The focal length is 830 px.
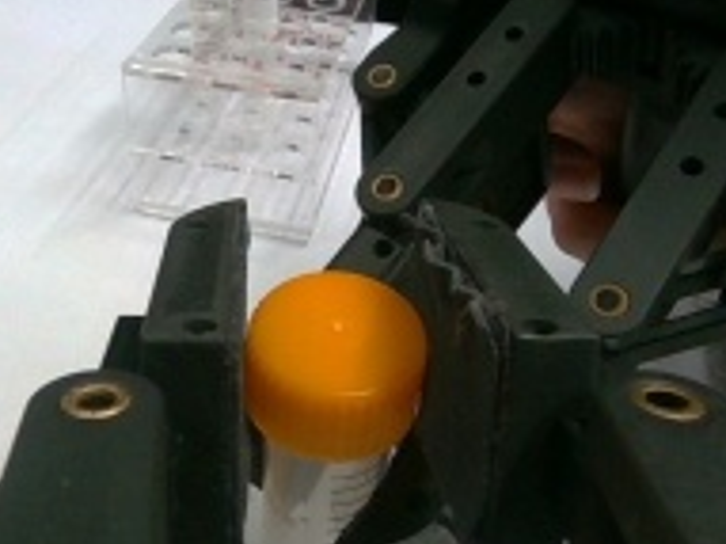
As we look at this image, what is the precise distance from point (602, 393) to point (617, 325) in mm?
41

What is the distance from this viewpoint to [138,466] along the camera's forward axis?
61 millimetres

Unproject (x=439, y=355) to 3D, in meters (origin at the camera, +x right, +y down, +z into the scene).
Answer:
(0.008, 0.009, 0.091)

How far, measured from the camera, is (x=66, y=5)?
50.8 centimetres

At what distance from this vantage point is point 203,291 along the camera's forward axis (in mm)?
83

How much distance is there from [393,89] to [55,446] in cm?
9.5

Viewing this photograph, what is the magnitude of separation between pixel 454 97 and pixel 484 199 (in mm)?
23

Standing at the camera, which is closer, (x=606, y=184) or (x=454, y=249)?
(x=454, y=249)

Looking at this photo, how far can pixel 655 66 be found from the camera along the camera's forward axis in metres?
0.147

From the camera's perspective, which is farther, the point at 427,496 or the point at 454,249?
the point at 427,496

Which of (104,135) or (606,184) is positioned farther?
(104,135)

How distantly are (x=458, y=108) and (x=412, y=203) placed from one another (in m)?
0.019

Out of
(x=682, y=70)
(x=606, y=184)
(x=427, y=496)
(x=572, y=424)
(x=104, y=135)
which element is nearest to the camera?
(x=572, y=424)

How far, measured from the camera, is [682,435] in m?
0.069

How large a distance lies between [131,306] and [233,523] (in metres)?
0.247

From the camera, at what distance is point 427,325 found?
3.66 inches

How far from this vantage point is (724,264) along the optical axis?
11.8cm

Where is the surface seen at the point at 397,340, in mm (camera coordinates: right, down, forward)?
(4, 8, 94)

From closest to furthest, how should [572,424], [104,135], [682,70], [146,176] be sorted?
[572,424], [682,70], [146,176], [104,135]

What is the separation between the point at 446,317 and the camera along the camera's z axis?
0.283ft

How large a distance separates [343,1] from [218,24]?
65 mm

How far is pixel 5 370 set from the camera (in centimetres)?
28.1

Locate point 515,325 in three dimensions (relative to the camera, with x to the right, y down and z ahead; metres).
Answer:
(0.013, 0.005, 0.075)
